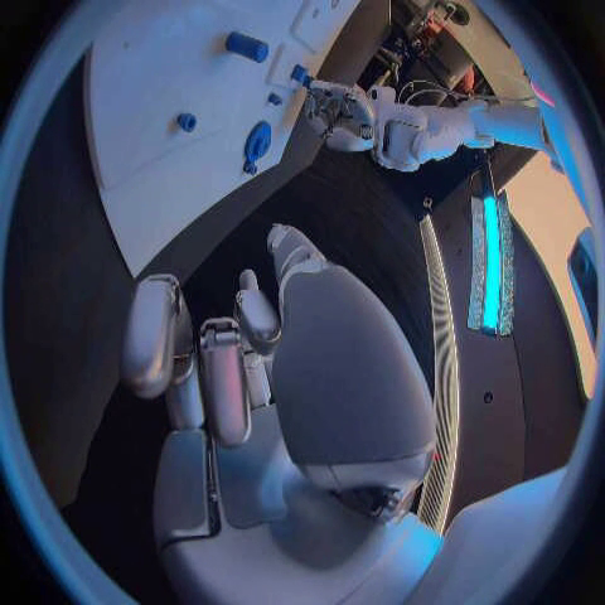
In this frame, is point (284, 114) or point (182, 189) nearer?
point (182, 189)

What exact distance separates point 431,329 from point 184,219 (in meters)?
1.893

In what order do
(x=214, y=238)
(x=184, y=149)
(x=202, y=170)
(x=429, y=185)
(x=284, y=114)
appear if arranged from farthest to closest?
(x=429, y=185) > (x=214, y=238) > (x=284, y=114) > (x=202, y=170) > (x=184, y=149)

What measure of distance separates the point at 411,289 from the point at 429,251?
103.7 cm

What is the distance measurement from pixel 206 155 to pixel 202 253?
19.0 cm

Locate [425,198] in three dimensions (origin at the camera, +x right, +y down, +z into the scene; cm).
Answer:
(223.5, -146.0, 227.7)

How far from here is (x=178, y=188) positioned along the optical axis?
0.154 metres

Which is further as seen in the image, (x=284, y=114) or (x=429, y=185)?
(x=429, y=185)

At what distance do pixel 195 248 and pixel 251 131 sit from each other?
194 mm

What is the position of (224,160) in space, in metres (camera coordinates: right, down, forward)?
(-0.105, -0.165, 0.202)

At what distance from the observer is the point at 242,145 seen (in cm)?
21.4

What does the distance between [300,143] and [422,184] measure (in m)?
3.036

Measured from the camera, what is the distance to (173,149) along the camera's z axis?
113 mm

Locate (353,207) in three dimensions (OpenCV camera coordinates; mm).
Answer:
(508, -694, 1413)

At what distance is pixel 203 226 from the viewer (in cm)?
26.8

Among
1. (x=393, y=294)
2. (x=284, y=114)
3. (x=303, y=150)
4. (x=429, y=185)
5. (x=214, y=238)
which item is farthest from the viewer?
(x=429, y=185)

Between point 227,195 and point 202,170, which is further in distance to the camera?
point 227,195

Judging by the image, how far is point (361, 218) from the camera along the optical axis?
4.596 feet

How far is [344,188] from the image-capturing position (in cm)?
147.4

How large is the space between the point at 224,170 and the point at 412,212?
3.334 metres

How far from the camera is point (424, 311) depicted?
1388 millimetres

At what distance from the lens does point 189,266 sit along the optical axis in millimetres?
294

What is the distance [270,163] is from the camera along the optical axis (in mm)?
345
